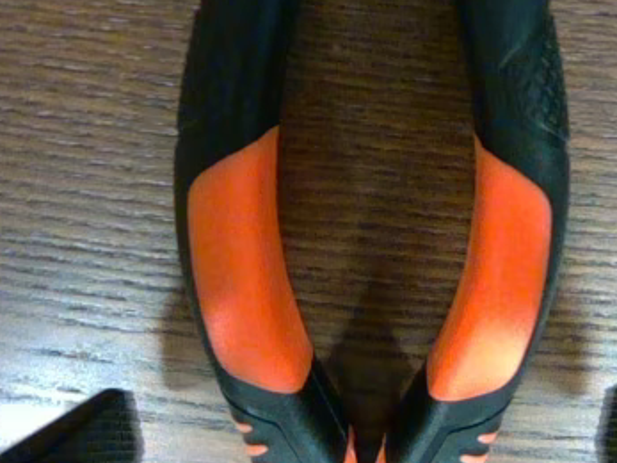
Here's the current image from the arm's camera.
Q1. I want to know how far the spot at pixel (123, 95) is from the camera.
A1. About 9.2cm from the camera.

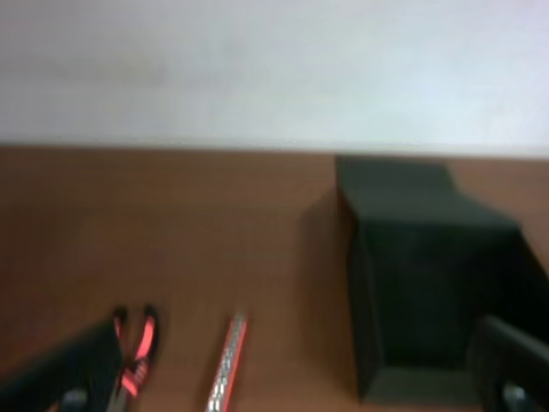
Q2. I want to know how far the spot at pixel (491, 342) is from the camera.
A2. About 8.3cm from the camera.

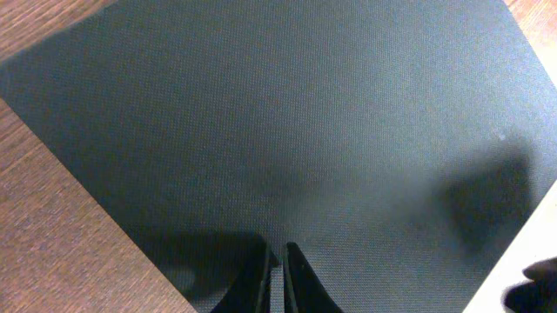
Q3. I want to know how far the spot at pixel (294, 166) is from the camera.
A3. About 10.3cm from the camera.

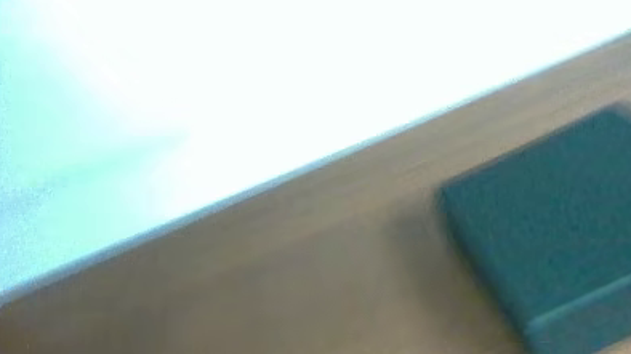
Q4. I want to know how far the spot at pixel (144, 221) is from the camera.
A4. About 77.6cm from the camera.

